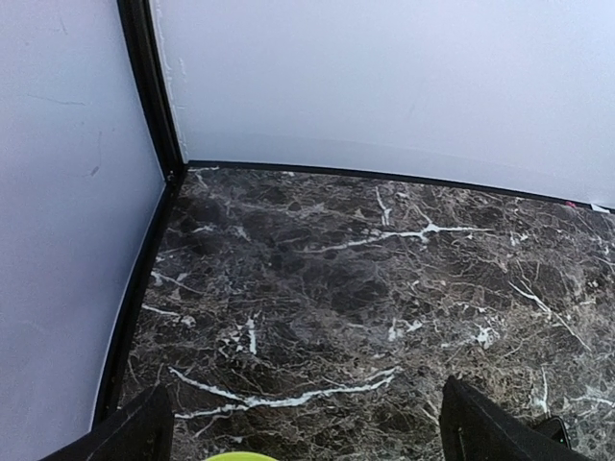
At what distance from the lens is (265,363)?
1.019ft

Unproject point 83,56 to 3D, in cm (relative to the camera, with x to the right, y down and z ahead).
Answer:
(-21.9, -17.8, 25.1)

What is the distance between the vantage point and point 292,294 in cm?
35.9

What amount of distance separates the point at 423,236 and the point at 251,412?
299 mm

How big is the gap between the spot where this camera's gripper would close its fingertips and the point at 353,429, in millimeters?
230

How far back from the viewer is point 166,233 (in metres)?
0.401

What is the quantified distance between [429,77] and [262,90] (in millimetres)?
219

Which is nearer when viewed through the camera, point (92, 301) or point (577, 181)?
point (92, 301)

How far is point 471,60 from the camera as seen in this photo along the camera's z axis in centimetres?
34.3

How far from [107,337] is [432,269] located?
0.409 m

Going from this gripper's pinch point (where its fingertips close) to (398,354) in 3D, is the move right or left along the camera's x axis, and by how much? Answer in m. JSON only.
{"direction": "right", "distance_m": 0.101}

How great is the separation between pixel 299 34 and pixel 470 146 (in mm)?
299

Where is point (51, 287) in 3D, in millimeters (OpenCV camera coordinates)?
(-233, 52, 246)

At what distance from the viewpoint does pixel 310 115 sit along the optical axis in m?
0.434

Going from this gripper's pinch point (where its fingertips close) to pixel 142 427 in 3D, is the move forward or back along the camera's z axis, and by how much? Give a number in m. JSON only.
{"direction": "back", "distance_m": 0.021}

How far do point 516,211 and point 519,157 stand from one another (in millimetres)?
89

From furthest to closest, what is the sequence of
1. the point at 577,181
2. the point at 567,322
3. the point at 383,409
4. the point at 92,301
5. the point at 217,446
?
the point at 577,181 → the point at 567,322 → the point at 92,301 → the point at 383,409 → the point at 217,446

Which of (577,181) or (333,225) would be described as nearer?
(333,225)

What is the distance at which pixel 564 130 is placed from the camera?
39.5cm

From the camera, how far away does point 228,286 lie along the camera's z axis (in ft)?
1.182

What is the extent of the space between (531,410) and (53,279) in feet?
1.718

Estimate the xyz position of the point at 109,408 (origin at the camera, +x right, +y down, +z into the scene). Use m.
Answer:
(-0.206, 0.191, 0.280)

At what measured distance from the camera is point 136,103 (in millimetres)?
382

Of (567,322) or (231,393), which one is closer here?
(231,393)

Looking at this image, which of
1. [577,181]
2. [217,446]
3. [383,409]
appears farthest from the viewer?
[577,181]

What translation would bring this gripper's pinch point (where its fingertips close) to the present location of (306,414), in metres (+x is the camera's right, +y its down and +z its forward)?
(0.004, 0.120, 0.189)

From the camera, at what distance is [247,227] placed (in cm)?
41.2
